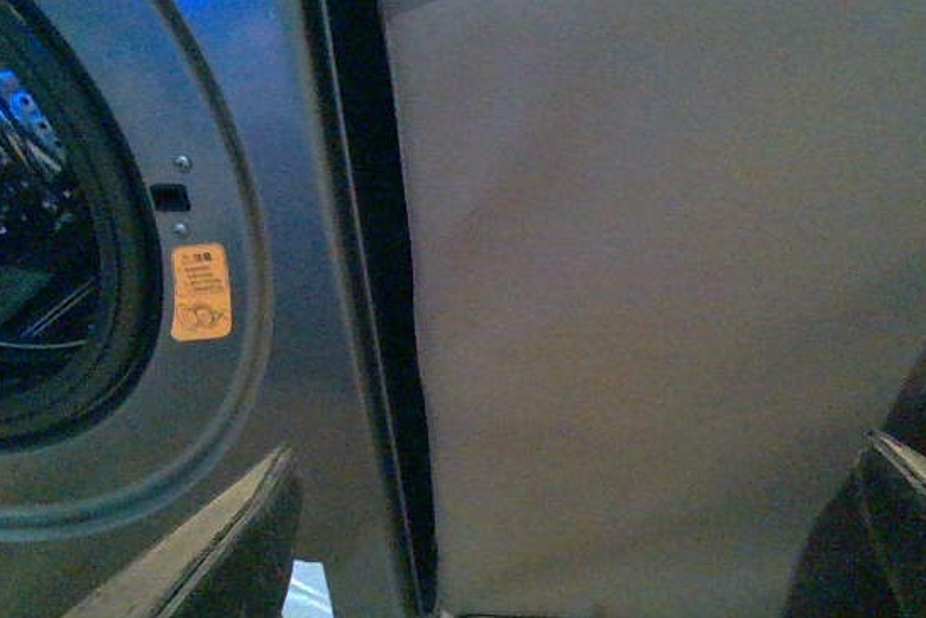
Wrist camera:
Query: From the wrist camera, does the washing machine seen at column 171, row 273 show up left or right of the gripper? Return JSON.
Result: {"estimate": "left"}
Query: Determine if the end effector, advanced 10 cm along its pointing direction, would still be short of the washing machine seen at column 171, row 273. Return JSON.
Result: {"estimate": true}
